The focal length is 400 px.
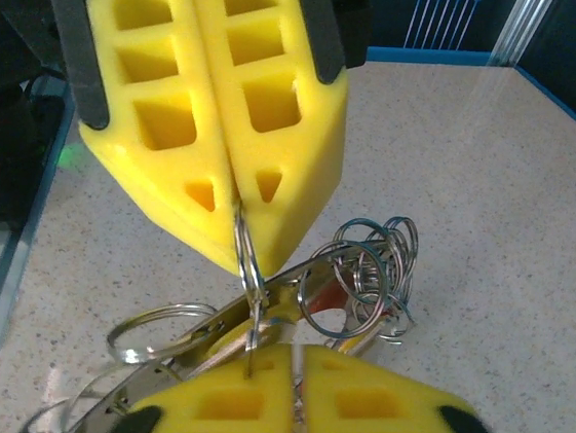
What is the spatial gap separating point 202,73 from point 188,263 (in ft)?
0.911

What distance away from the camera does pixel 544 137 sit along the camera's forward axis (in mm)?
557

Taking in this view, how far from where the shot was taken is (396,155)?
0.479 m

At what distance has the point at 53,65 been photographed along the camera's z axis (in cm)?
11.8

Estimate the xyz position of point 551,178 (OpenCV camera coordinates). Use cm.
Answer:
(32.7, -4.7, 48.9)

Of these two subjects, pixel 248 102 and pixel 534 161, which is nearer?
pixel 248 102

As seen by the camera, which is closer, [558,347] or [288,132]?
[288,132]

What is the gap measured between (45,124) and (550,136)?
25.48 inches

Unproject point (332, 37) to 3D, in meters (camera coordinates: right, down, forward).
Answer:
(0.008, -0.034, 0.075)

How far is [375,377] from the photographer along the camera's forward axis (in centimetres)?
7.2

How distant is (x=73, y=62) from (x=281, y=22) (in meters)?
0.040

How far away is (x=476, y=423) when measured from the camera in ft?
0.189

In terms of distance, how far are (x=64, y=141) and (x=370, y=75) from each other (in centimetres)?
43.8

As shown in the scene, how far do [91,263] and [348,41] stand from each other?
279mm

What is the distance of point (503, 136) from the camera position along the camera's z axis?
544mm

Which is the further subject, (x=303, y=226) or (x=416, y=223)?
(x=416, y=223)

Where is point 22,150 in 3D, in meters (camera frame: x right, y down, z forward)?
(-0.244, -0.060, 0.368)

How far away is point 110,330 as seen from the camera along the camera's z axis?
285 millimetres

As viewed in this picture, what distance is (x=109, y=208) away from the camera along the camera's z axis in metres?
0.366

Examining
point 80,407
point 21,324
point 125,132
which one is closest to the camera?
point 125,132

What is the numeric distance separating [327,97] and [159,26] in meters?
0.034

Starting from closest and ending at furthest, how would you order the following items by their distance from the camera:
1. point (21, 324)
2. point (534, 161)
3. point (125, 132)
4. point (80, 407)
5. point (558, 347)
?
point (125, 132) < point (80, 407) < point (21, 324) < point (558, 347) < point (534, 161)

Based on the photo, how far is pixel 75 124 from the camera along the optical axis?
17.47 inches
